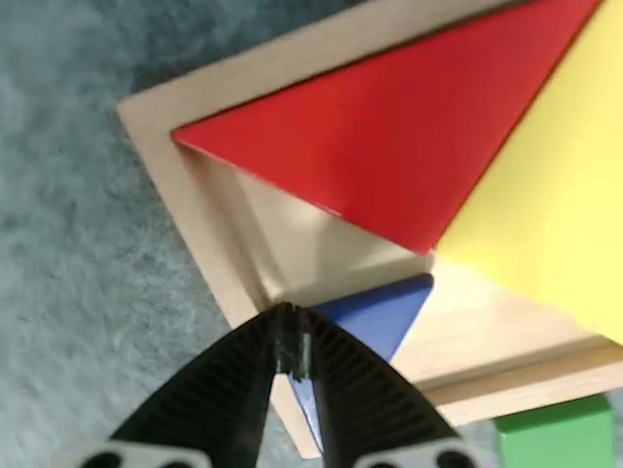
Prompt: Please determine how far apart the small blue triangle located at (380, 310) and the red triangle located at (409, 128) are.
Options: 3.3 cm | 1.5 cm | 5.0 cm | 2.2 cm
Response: 5.0 cm

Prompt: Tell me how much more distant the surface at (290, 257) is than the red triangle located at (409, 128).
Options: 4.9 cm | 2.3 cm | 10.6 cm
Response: 2.3 cm

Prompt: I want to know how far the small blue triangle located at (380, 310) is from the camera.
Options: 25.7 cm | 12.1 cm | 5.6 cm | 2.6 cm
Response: 12.1 cm

